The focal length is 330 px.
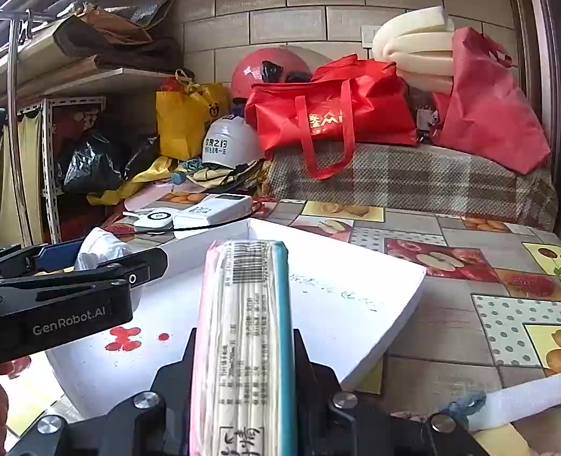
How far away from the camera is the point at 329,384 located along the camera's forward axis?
0.288ft

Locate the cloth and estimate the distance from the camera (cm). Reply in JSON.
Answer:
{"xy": [100, 249], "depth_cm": 18.8}

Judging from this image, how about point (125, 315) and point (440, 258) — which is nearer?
point (125, 315)

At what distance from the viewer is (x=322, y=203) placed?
26.09 inches

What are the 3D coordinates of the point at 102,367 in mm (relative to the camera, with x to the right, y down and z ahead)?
(-136, 107, 210)

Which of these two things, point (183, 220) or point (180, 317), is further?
point (183, 220)

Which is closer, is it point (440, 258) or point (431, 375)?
point (431, 375)

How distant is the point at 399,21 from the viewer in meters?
0.675

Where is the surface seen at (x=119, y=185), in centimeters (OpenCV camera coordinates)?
(-52.0, -14.6, 98.2)

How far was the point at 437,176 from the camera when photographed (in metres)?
0.686

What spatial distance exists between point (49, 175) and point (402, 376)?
1145 millimetres

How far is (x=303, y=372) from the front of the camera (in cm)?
9.2

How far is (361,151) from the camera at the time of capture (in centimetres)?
73.7

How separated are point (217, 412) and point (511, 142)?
0.763 metres

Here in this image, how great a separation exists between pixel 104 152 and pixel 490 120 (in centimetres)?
109.2

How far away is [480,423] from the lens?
0.127 meters

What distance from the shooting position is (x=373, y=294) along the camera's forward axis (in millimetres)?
330

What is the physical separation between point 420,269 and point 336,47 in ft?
3.053
